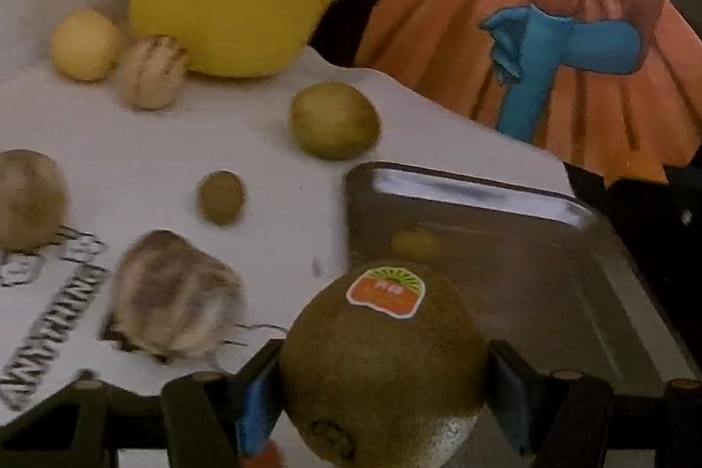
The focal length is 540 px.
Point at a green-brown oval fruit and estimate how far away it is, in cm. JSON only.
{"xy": [383, 361], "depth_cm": 12.4}
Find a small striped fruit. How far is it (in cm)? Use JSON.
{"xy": [151, 74], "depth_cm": 34.3}
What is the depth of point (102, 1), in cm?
42.3
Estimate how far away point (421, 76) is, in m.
0.819
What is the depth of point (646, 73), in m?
0.778
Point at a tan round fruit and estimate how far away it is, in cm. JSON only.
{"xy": [21, 196], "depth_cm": 20.0}
